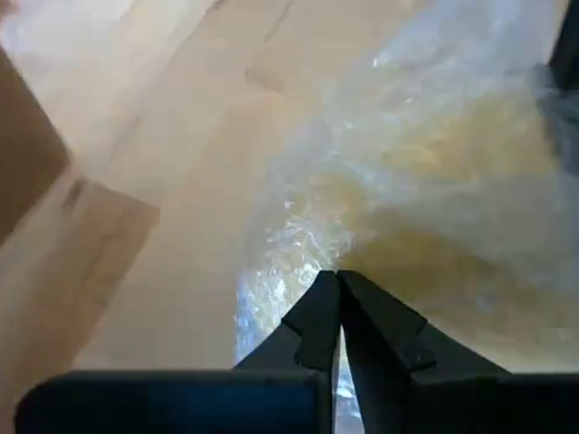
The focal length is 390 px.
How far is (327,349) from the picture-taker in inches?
2.51

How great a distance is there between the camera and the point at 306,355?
0.062m

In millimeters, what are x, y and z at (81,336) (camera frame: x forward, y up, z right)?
(168, -51, -88)

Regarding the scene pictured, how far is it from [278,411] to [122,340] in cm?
15.5

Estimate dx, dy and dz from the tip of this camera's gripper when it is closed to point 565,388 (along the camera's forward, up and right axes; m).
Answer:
(-0.075, 0.005, 0.010)

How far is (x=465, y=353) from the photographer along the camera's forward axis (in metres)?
0.061

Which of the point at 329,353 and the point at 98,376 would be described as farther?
the point at 329,353

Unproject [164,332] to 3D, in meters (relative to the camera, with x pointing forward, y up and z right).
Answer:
(0.172, -0.050, -0.054)

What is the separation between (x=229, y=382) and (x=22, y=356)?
0.557ft

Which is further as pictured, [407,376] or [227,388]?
[407,376]

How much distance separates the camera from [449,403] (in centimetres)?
4.5

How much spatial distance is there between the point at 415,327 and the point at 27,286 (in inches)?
6.80

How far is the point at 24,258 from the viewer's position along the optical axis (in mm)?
179

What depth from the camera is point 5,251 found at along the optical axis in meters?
0.180

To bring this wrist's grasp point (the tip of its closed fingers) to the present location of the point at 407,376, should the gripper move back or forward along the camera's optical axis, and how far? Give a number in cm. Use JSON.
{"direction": "back", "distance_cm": 5.1}

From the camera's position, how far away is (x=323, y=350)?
0.063 m

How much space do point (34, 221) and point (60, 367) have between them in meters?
0.070

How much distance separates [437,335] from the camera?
0.221ft

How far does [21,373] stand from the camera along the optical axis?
0.522ft

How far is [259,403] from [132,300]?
0.519 feet

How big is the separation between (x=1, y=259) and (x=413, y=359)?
189 millimetres

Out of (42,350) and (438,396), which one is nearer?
(438,396)

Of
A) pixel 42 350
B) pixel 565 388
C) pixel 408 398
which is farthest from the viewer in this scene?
pixel 42 350

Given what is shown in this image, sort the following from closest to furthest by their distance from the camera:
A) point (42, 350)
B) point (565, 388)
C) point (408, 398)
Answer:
point (565, 388) < point (408, 398) < point (42, 350)

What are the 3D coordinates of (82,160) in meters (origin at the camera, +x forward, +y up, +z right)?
(0.205, 0.029, -0.106)

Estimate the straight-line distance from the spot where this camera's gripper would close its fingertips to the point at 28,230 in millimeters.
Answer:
157
